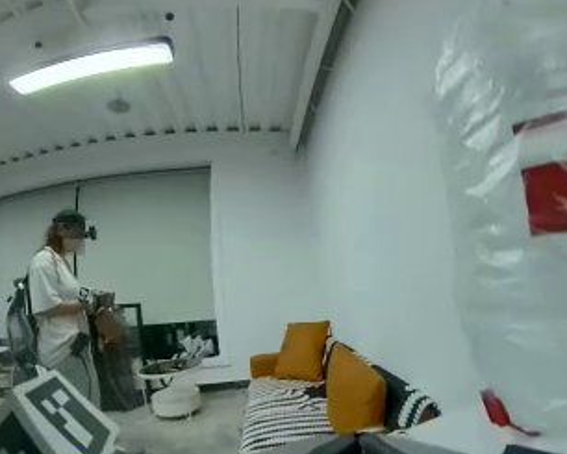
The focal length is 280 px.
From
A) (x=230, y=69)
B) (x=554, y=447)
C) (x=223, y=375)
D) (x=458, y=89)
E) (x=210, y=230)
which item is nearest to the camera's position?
(x=554, y=447)

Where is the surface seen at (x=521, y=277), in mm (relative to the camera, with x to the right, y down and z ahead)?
(195, 33, 176)

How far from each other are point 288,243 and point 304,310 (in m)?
0.699

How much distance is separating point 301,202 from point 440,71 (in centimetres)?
269.6

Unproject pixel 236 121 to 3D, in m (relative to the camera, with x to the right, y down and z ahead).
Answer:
(-0.504, -1.084, 3.011)

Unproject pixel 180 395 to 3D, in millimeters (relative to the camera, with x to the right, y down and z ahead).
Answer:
(-999, 1425, 2258)

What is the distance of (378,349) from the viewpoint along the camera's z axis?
1.129 metres

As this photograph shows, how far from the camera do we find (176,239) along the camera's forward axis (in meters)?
3.042

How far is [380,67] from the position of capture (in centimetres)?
120.4

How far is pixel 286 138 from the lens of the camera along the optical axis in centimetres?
318.3

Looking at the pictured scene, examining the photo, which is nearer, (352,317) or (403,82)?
(403,82)

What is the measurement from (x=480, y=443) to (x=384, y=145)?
1146 millimetres

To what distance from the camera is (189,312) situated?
2906 millimetres

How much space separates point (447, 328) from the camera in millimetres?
658

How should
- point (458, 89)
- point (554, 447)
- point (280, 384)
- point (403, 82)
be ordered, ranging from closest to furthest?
point (554, 447)
point (458, 89)
point (403, 82)
point (280, 384)

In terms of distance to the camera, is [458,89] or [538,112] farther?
[458,89]

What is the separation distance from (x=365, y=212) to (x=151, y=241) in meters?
2.475

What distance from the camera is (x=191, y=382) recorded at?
2.478m

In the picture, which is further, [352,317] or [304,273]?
[304,273]

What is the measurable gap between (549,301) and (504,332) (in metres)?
0.057

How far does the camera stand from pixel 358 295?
1.412 m

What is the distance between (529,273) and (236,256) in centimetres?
283.8

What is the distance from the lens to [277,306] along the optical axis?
2.783 m
